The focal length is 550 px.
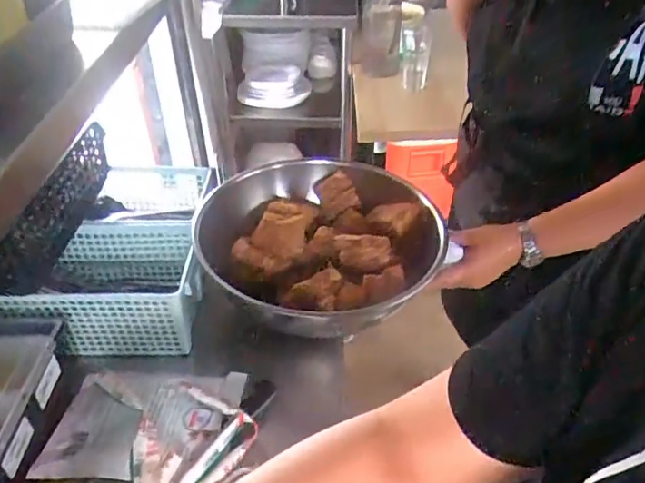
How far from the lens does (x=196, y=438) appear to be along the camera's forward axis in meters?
0.569

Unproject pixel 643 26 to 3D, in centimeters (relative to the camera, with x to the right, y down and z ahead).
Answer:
(37.2, -24.9, 64.1)

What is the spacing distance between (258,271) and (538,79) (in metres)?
0.475

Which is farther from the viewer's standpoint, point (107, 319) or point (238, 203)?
point (238, 203)

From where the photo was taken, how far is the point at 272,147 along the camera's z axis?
196.6cm

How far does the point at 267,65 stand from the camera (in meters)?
1.837

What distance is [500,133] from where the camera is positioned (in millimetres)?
864

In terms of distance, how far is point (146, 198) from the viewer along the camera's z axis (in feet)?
2.719

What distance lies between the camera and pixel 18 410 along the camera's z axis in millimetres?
531

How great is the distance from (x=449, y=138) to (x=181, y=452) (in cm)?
141.1

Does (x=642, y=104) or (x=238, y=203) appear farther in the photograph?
(x=238, y=203)

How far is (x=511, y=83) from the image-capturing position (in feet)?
2.590

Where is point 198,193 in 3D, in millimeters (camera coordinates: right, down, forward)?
(-185, -71, 828)

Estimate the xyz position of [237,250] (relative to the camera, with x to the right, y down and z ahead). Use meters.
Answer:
(-0.109, 0.011, 0.707)

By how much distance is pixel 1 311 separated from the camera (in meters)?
0.602

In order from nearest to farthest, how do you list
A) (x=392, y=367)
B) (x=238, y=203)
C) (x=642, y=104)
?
(x=642, y=104)
(x=238, y=203)
(x=392, y=367)

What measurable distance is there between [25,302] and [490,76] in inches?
26.26

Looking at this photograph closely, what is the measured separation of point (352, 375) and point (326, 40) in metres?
0.966

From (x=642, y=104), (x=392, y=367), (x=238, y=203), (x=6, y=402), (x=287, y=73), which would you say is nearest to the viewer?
(x=6, y=402)

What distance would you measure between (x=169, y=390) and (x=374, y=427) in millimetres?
312

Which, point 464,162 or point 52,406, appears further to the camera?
point 464,162

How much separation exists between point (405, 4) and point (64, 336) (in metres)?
1.424

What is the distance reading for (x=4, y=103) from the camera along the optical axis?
55.3 centimetres
